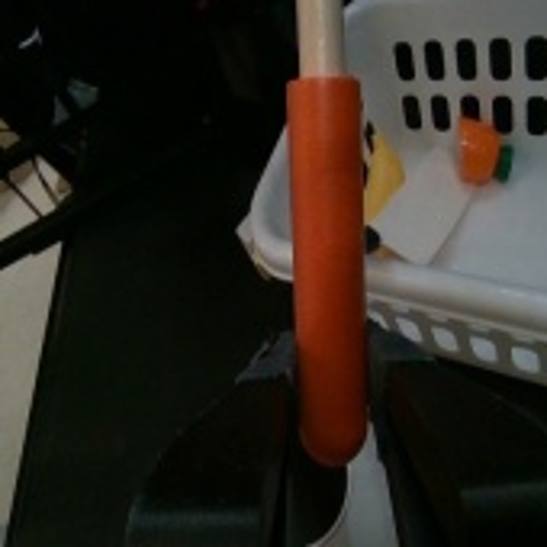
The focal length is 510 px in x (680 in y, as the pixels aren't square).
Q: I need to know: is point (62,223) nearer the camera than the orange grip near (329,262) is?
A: no
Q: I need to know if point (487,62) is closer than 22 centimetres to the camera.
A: no
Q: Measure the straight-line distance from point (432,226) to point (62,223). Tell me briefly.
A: I'd say 46.2 centimetres.
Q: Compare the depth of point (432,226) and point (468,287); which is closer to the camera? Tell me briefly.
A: It looks like point (468,287) is nearer.
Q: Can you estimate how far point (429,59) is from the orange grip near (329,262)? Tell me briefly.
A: approx 32.3 centimetres
